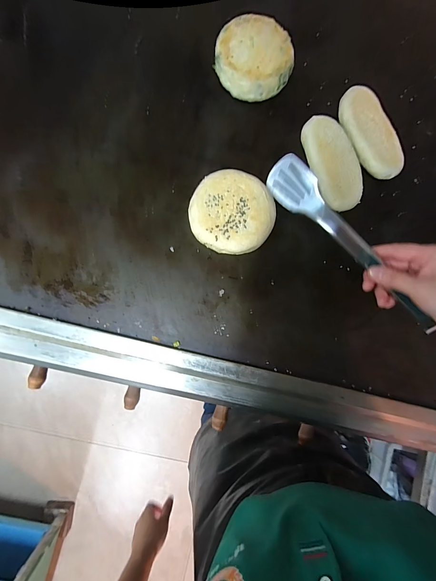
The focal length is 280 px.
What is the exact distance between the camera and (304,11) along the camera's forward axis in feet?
1.534

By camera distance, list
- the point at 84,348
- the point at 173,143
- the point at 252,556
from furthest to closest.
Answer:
the point at 173,143
the point at 84,348
the point at 252,556

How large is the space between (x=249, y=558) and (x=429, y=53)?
29.71 inches

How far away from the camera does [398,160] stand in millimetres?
431

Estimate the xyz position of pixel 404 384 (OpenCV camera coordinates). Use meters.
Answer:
(0.278, 0.140, 0.411)

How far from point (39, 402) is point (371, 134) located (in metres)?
1.543

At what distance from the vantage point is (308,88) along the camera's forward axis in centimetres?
45.0

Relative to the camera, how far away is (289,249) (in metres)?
0.424

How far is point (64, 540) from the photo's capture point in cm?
123.2

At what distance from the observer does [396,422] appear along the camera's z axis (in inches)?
15.75

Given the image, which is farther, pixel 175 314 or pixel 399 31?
pixel 399 31

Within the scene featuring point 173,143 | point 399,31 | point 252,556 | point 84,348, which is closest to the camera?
point 252,556

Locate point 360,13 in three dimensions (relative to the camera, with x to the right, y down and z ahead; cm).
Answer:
(24.8, -48.1, 47.8)

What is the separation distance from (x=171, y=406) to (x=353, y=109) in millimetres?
1250

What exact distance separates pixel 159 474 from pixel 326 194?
1372mm

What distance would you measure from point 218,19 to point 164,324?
50.0 cm

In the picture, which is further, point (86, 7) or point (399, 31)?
point (399, 31)

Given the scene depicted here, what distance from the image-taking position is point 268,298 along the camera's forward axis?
0.408 meters

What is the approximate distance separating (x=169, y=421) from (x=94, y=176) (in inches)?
46.00

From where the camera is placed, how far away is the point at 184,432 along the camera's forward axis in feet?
4.124

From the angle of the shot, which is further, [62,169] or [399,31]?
[399,31]

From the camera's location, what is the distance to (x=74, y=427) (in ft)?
4.139

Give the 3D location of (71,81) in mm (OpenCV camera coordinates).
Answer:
(-220, -315, 414)
